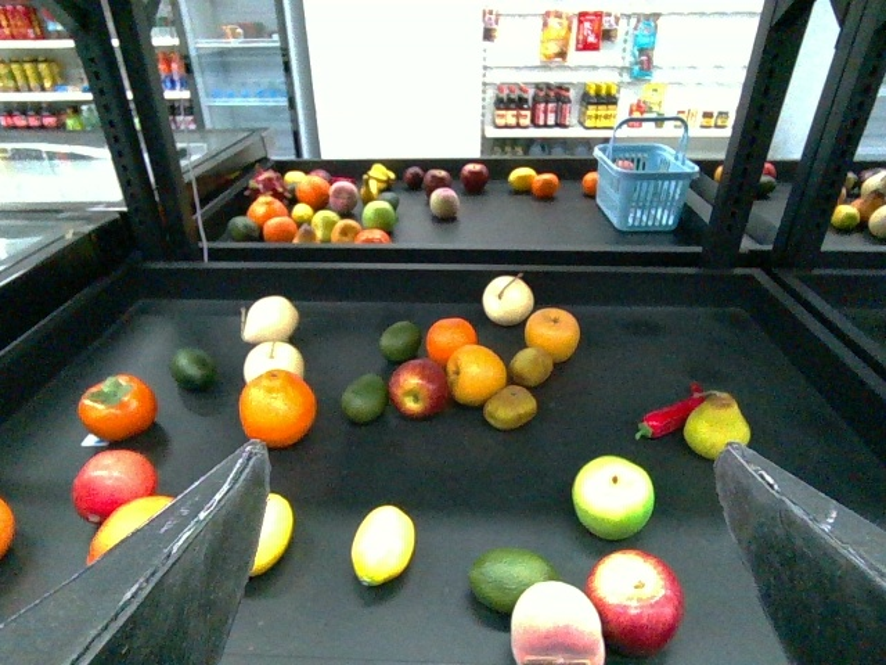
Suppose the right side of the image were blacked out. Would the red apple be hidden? Yes
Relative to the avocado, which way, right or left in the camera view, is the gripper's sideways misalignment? Left
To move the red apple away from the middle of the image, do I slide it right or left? Right
